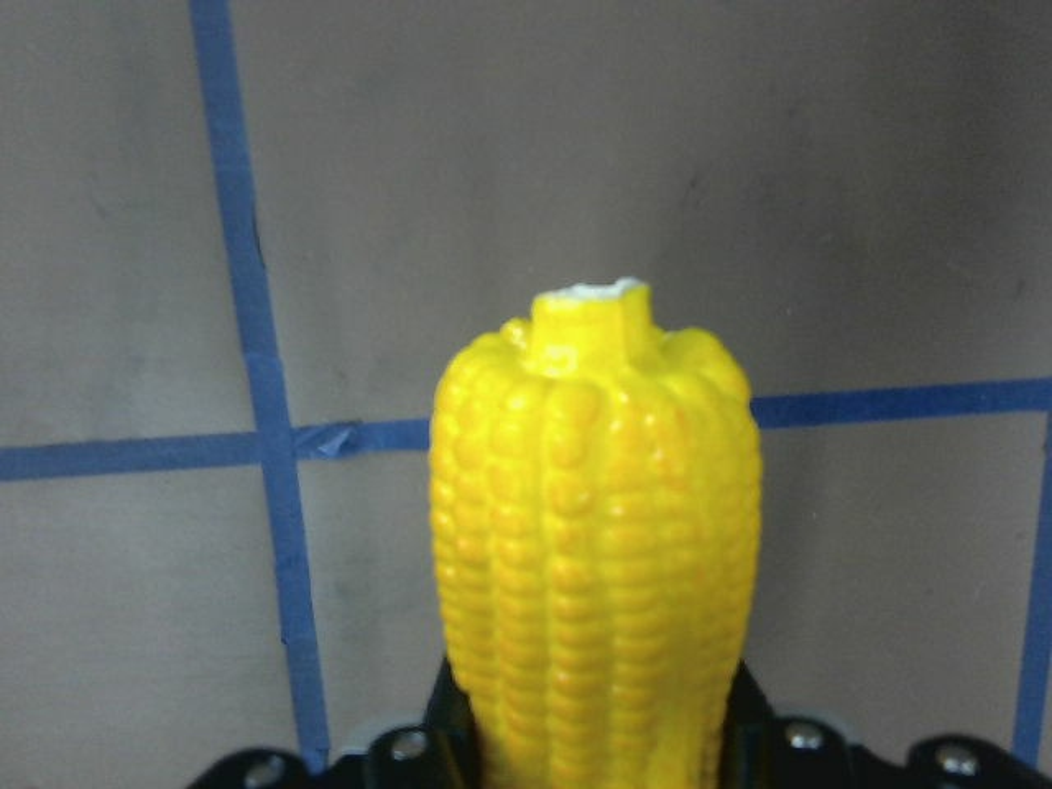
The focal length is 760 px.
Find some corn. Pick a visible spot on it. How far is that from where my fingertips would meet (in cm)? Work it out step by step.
Where the fingertips would meet: pixel (586, 672), depth ≈ 16.0 cm
Corn: pixel (597, 439), depth ≈ 9.6 cm
Ahead = object depth - fingertip depth = 9.6 - 16.0 = -6.4 cm
Right of the fingertips ≈ -0.3 cm
Down from the fingertips ≈ -5.2 cm
Straight-line distance = sqrt(ahead^2 + right^2 + down^2) = sqrt((-6.4)^2 + (-0.3)^2 + (-5.2)^2) = 8.3 cm
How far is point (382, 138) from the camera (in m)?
0.201
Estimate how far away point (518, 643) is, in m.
0.106
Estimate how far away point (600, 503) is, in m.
0.097
